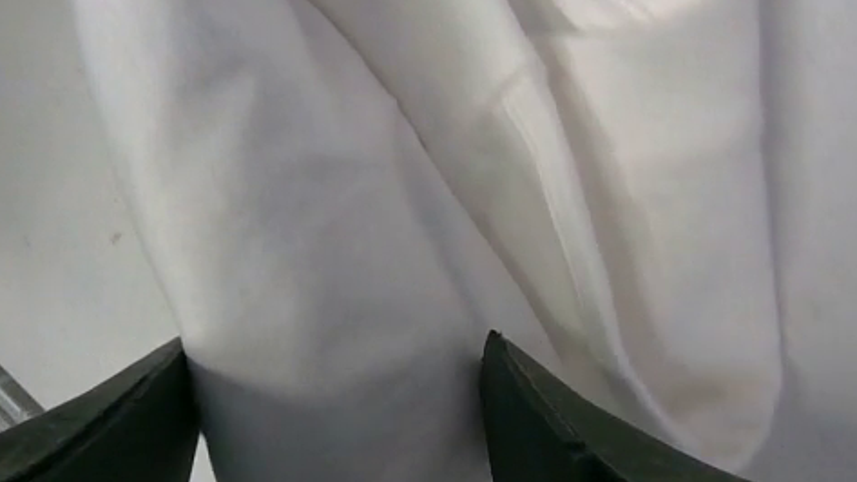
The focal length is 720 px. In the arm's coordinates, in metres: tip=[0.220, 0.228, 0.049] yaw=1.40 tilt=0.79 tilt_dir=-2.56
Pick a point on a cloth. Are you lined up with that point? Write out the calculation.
Cloth: at (354, 234)
Spot straight below the gripper: (342, 352)
Offset right in the image ≈ 0.006 m
Offset up in the image ≈ 0.027 m
Image right, in the arm's axes = (cos(yaw), sin(yaw)) = (cos(1.40), sin(1.40)) = (0.170, 0.985)
Image up, in the arm's axes = (-sin(yaw), cos(yaw)) = (-0.985, 0.170)
Move = offset right × image right + offset up × image up = 0.006 × (0.170, 0.985) + 0.027 × (-0.985, 0.170) = (-0.026, 0.011) m
Target = tip + move = (0.220, 0.228) + (-0.026, 0.011) = (0.194, 0.239) m
Length of the move = √((-0.026)² + 0.011²) = 0.028 m
Lined up (within 0.02 m)? 0.028 ≥ 0.02, so no
